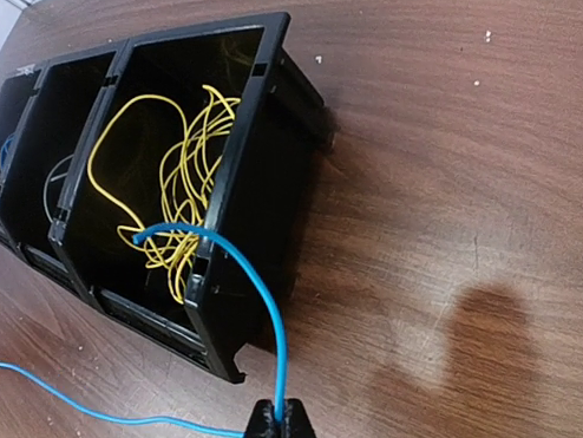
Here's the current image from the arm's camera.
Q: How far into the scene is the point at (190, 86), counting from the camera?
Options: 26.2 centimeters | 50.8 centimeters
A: 26.2 centimeters
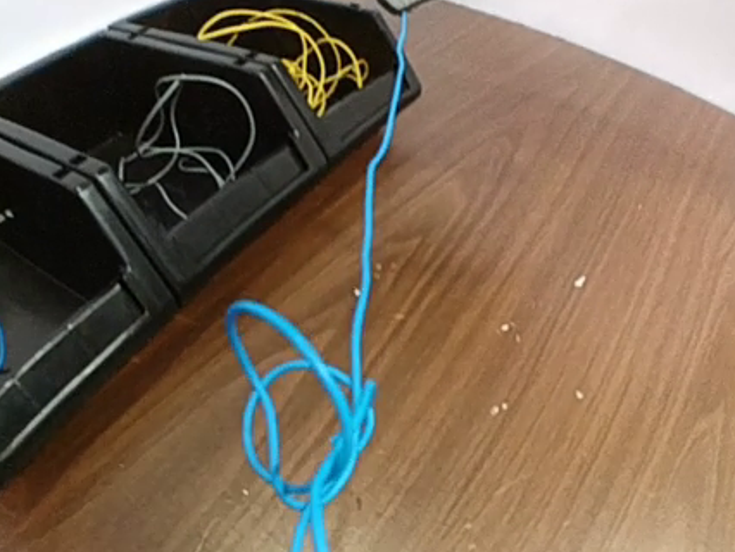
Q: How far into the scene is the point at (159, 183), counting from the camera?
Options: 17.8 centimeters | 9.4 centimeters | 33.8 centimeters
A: 33.8 centimeters
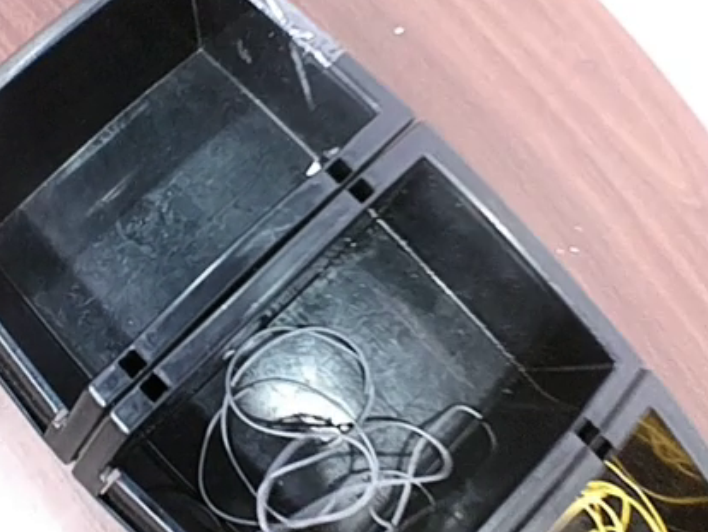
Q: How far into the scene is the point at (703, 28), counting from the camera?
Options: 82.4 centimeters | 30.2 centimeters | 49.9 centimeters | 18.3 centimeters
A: 30.2 centimeters
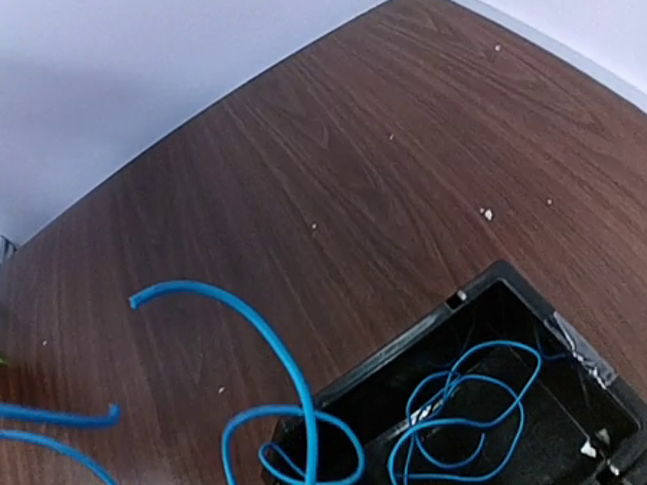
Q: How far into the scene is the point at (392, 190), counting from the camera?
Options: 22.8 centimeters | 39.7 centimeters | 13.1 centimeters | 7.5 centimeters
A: 39.7 centimeters
